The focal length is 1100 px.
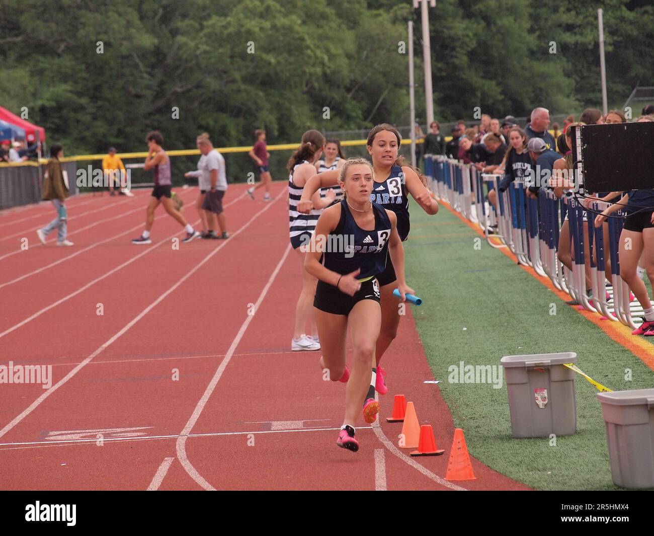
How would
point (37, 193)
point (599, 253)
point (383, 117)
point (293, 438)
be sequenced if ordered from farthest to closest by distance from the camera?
point (383, 117)
point (37, 193)
point (599, 253)
point (293, 438)

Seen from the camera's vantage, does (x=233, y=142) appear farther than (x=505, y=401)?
Yes

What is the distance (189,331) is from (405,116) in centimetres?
5428

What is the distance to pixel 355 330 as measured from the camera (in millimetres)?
7039

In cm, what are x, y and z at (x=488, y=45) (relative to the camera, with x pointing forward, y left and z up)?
(7162, -1050, 1447)

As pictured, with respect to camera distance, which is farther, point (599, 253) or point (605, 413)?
point (599, 253)

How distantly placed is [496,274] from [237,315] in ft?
13.1

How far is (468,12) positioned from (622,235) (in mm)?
65737

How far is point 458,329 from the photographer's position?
11578mm

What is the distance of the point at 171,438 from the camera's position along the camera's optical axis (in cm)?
785

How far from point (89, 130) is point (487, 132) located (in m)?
34.0

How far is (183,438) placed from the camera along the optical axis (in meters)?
7.84

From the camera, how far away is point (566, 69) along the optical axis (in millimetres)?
72438

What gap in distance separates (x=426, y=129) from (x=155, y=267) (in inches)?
1465

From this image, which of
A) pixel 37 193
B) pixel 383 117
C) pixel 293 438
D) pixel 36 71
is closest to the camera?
pixel 293 438

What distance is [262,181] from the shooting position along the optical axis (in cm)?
3528

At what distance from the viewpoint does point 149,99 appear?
5478 cm

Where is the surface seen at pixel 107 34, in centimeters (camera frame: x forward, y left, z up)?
(5138, 1023, 1087)

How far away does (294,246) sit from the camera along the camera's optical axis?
10.5 meters

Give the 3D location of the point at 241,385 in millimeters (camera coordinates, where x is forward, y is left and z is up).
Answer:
(9625, 744, -1023)

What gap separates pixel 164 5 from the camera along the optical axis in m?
55.5

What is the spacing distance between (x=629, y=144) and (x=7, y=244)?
1914cm
